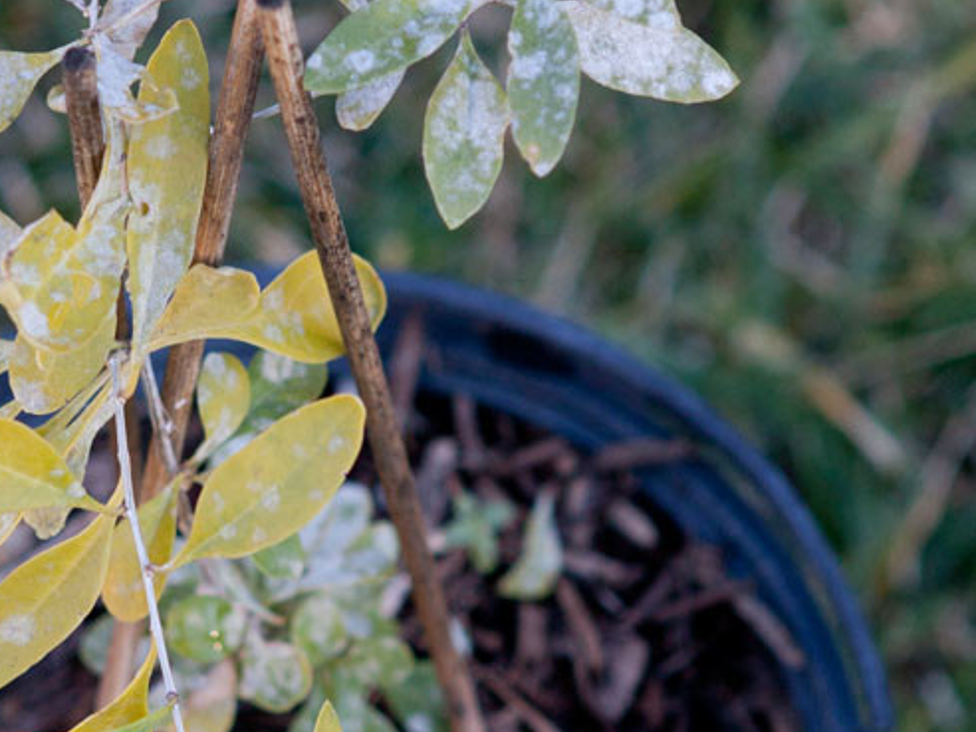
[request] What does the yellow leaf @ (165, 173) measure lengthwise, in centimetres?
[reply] About 4.4 cm.
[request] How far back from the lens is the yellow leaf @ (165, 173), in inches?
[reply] Estimated at 15.3 in.
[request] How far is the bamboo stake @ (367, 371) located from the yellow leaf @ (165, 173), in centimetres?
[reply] I get 5.1 cm.
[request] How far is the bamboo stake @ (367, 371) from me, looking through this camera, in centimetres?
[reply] Its depth is about 42.5 cm.
